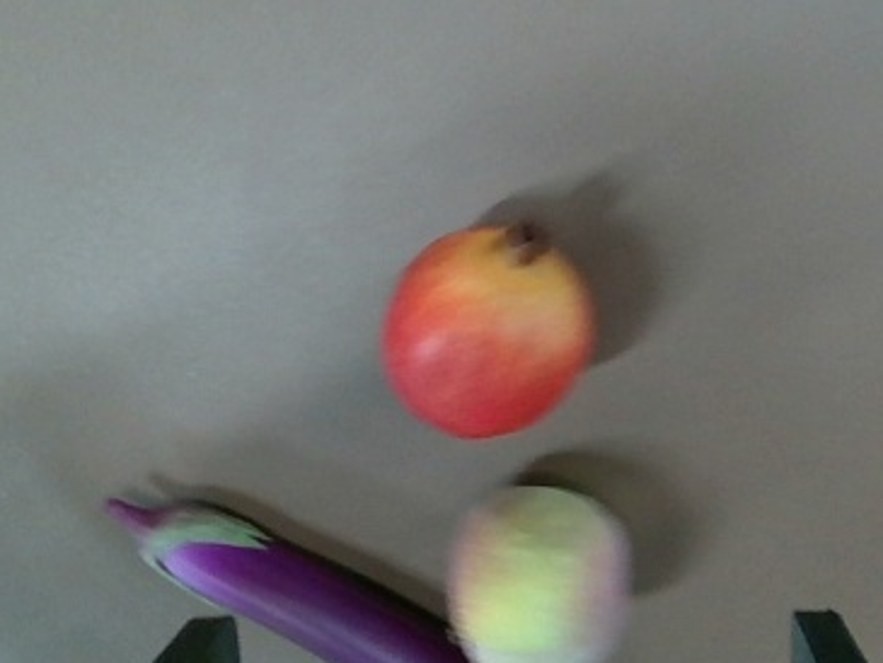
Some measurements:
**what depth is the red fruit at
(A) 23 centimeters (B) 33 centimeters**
B

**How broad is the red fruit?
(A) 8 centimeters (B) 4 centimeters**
A

